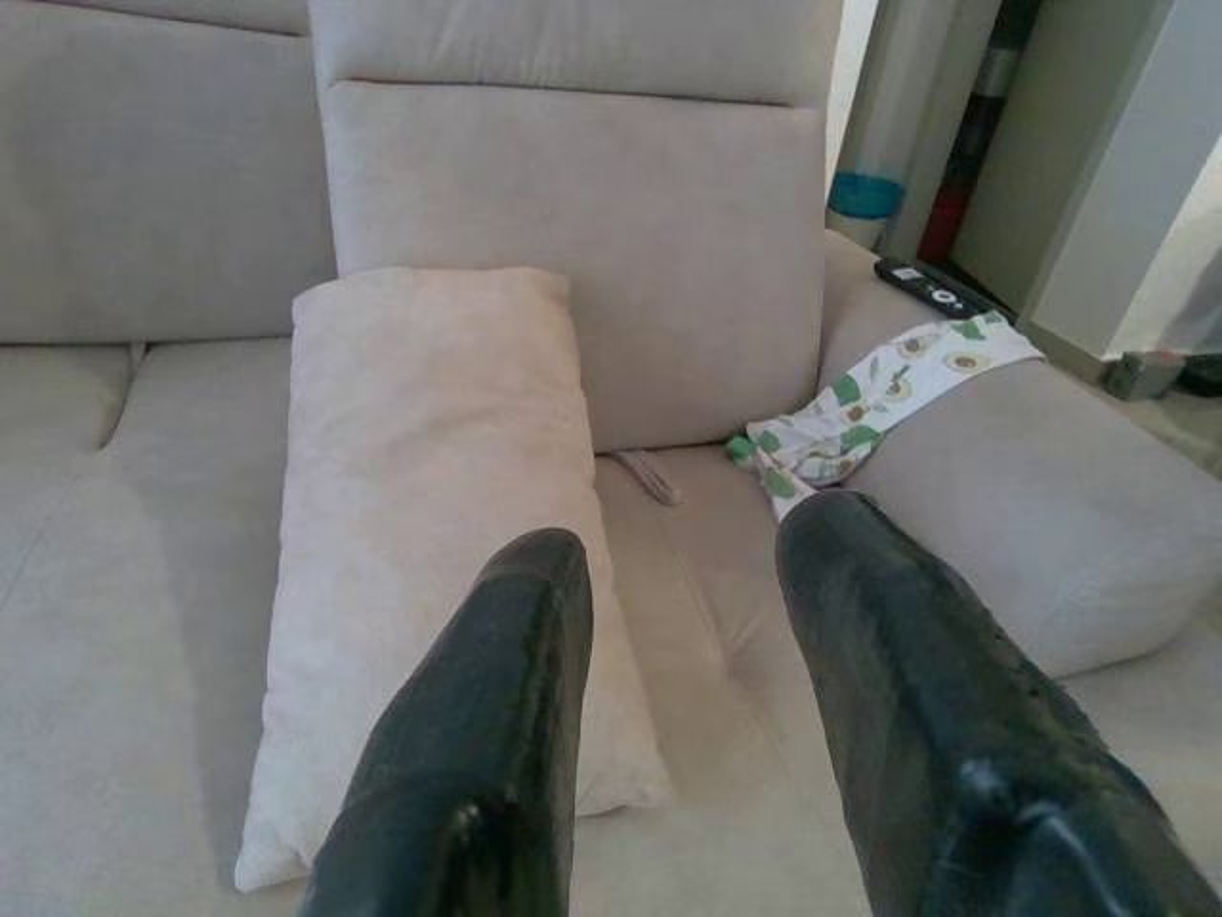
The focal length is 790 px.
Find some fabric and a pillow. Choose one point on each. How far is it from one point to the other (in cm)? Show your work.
Fabric: pixel (697, 276), depth: about 90.3 cm
Pillow: pixel (440, 428), depth: about 64.2 cm
Gap across the image: about 30.2 cm
Depth gap = 90.3 - 64.2 = 26.1 cm
Distance = sqrt(gap across the image^2 + depth gap^2) = sqrt(30.2^2 + 26.1^2) = 39.9 cm
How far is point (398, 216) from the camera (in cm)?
79.5
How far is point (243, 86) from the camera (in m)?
0.979
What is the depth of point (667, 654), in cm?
69.4
